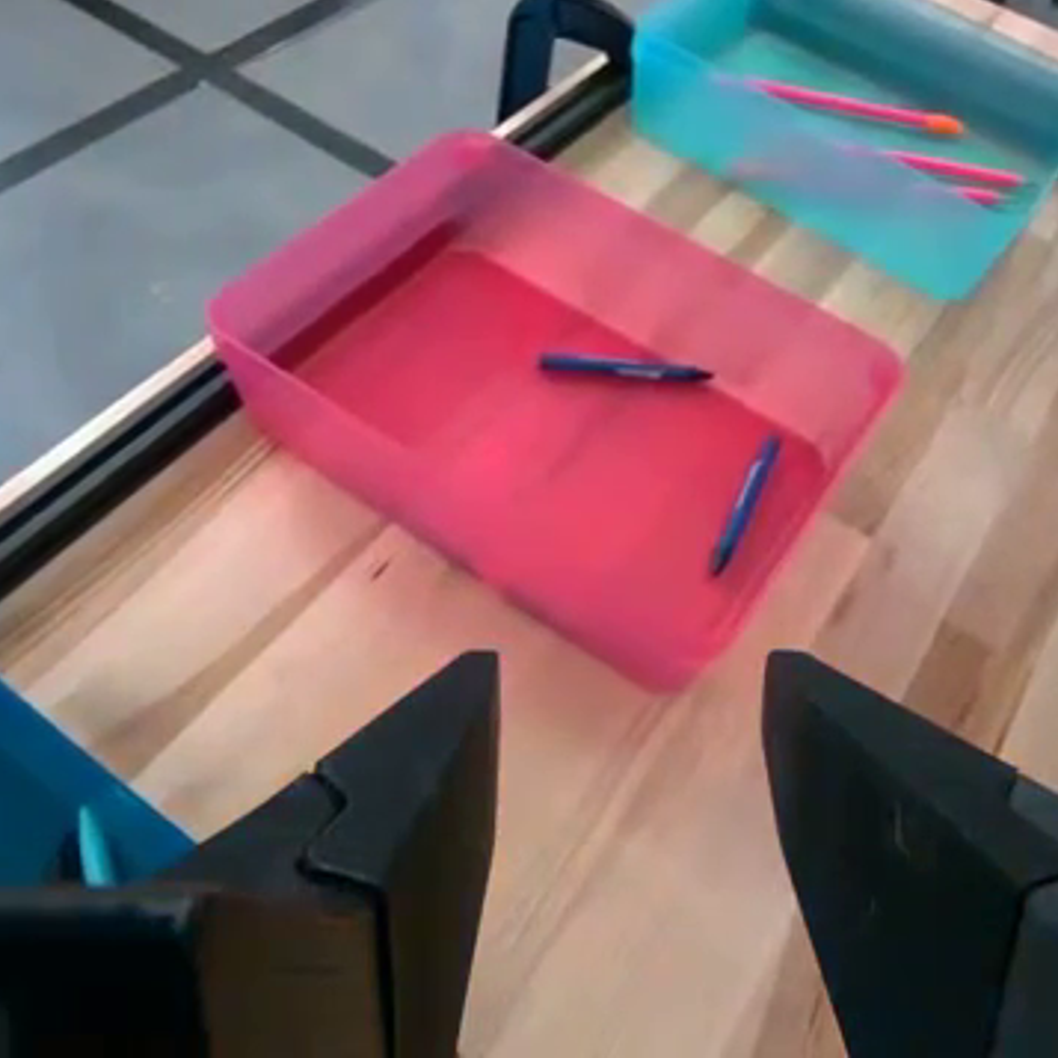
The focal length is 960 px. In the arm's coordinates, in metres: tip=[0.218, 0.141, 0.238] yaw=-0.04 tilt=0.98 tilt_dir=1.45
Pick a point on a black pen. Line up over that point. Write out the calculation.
Black pen: at (769, 451)
Where the gripper would land: (505, 1046)
Gap right in the picture ~ 0.120 m
Gap up in the picture ~ 0.261 m
Picture right, in the arm's axes = (cos(yaw), sin(yaw)) = (cos(-0.04), sin(-0.04)) = (0.999, -0.040)
Picture up, in the arm's axes = (-sin(yaw), cos(yaw)) = (0.040, 0.999)
Move = gap right * picture right + gap up * picture up = 0.120 * (0.999, -0.040) + 0.261 * (0.040, 0.999) = (0.130, 0.256) m
Goal = tip + move = (0.218, 0.141) + (0.130, 0.256) = (0.348, 0.397) m
Length of the move = sqrt(0.130**2 + 0.256**2) = 0.287 m
Lined up before the move (within 0.02 m)? 0.287 >= 0.02, so no
